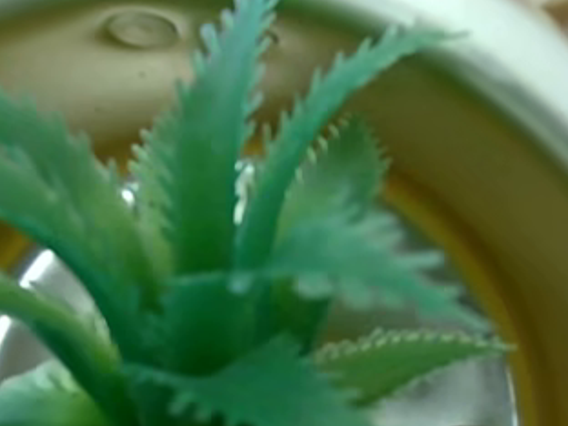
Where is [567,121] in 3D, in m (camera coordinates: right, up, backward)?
(0.030, 0.010, -0.074)

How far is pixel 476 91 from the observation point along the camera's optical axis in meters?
0.078

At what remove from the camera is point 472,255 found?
14.5cm

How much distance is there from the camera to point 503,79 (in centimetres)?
7.6

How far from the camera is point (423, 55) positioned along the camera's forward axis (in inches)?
3.15

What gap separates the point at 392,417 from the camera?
0.156m

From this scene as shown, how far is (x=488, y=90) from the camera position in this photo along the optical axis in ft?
0.252

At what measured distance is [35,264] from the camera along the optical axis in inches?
6.30

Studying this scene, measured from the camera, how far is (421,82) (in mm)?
83

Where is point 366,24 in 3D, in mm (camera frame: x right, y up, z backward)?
(9, 21, -80)

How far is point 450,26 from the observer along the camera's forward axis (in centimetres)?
7.7
